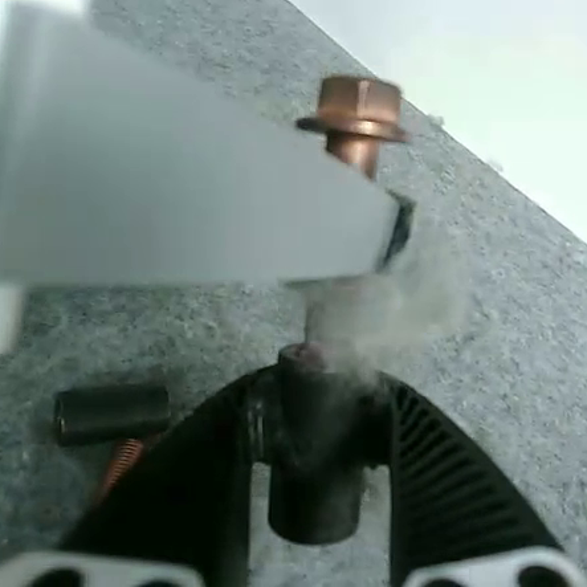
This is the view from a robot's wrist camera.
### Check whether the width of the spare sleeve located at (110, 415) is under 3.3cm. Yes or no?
Yes.

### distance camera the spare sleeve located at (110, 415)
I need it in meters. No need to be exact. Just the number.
0.20

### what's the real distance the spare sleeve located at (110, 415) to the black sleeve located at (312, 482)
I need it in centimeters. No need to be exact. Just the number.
12

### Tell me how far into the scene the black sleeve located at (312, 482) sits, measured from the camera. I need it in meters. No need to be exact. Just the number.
0.11

